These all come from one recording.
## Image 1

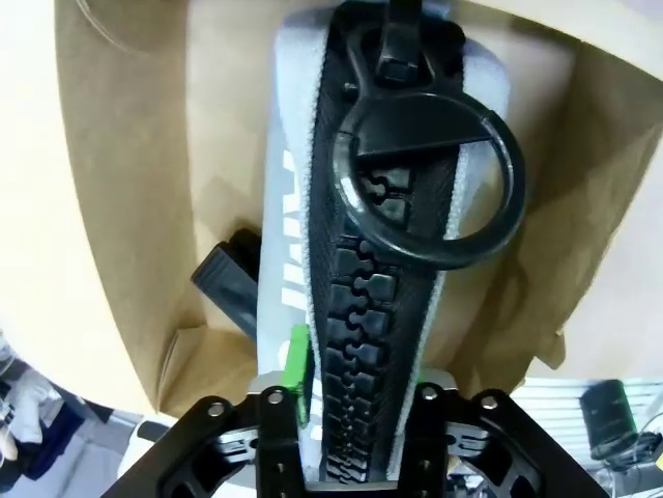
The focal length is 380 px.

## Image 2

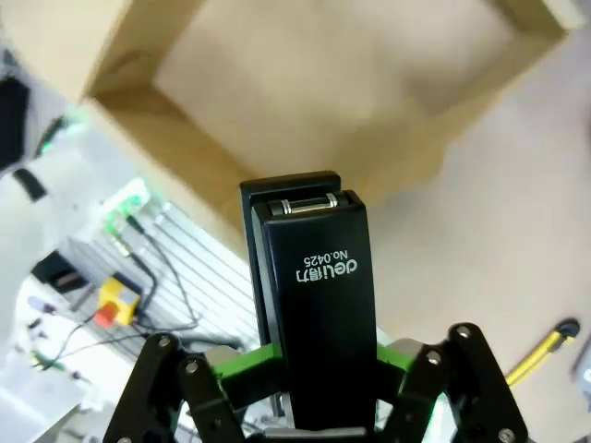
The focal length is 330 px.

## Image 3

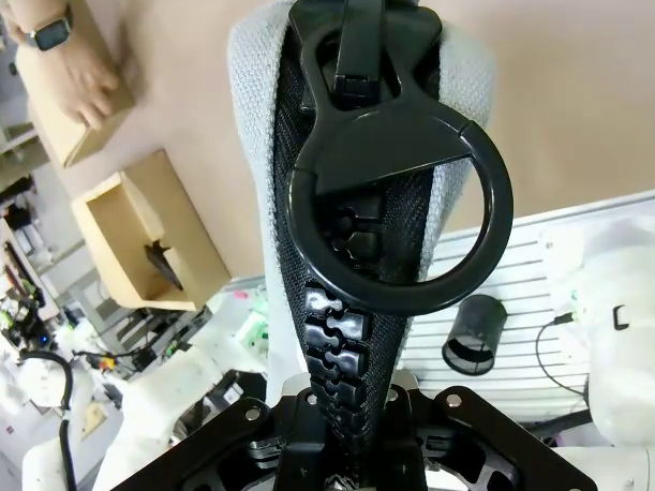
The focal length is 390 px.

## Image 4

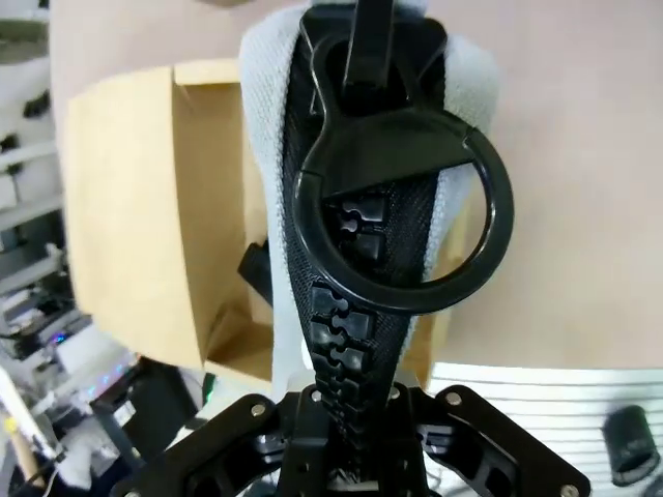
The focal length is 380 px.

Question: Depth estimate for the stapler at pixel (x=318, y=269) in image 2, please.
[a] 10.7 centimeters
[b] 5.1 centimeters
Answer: a

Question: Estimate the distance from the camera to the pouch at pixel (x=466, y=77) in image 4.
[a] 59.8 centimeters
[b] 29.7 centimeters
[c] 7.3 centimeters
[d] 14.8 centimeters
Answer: c

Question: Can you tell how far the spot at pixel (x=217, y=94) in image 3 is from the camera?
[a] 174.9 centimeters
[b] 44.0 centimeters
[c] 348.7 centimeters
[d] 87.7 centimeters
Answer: b

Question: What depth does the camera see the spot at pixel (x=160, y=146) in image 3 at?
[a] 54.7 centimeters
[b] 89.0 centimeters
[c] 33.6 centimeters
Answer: a

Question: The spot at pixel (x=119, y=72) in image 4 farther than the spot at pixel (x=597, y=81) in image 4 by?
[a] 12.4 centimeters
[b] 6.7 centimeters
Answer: a

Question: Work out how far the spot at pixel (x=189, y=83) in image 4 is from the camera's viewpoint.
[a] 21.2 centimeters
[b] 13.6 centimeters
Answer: a

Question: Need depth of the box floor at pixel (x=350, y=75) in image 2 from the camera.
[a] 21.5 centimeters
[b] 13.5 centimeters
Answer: a

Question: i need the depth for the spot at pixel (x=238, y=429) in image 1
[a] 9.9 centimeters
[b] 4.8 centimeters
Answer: a

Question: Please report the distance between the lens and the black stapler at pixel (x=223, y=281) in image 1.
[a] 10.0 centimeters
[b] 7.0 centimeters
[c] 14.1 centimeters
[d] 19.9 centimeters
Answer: d

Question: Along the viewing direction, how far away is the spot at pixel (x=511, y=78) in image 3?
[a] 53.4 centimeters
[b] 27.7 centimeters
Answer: b

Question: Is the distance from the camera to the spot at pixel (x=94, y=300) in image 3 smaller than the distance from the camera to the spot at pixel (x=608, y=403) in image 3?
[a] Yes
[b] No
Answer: b

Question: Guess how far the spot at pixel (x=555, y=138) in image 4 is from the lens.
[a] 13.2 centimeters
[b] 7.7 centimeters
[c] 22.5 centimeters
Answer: c

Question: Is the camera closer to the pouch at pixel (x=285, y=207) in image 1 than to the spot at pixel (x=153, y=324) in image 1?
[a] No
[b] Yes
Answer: b

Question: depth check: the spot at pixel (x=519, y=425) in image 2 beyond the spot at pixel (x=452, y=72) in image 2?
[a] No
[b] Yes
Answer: a

